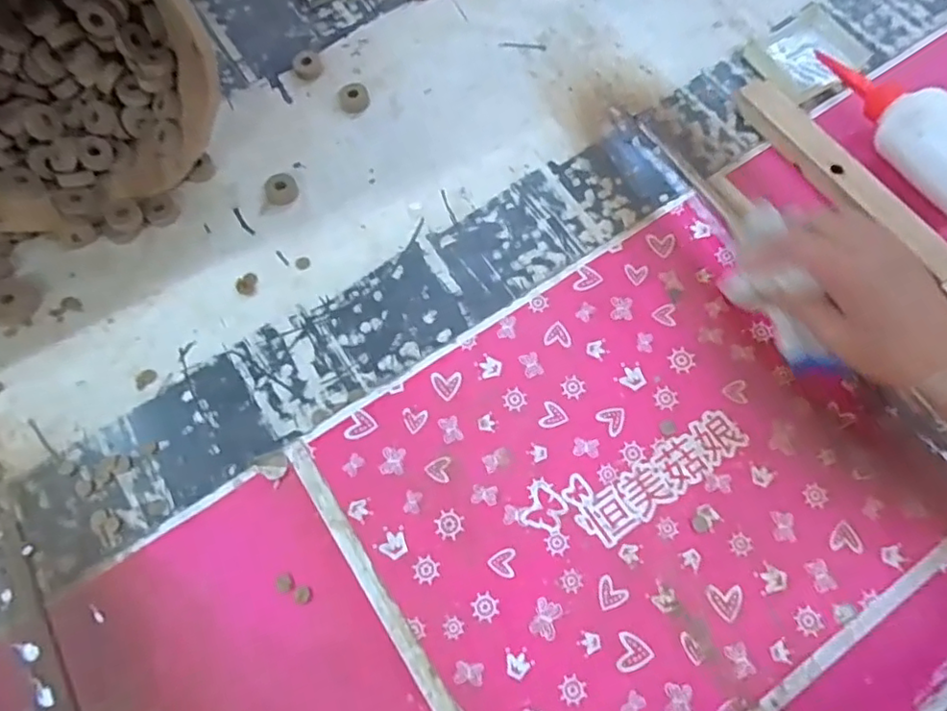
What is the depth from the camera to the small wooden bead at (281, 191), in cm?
49.1
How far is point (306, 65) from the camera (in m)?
0.534
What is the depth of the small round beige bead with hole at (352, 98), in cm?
52.5
